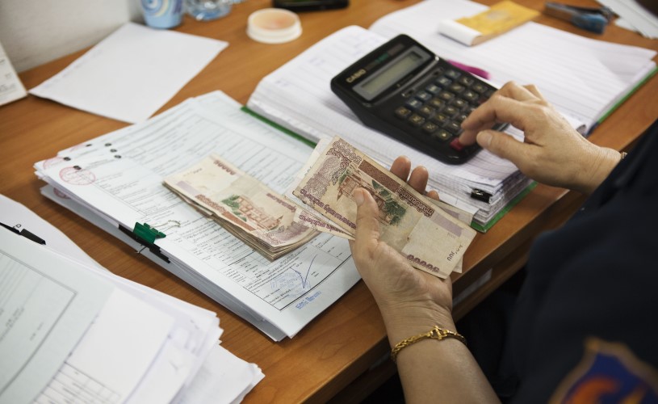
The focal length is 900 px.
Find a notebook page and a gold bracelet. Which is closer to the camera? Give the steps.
Notebook page: at (332, 116), depth ≈ 90.0 cm
Gold bracelet: at (426, 335), depth ≈ 72.7 cm
Compare the depths: 72.7 < 90.0
Closer to the camera: gold bracelet
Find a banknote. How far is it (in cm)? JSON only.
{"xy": [392, 202], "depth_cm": 78.3}
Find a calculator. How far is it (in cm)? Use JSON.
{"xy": [413, 97], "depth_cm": 89.7}
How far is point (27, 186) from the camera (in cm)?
83.7
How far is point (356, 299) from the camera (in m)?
0.755
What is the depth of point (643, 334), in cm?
57.7
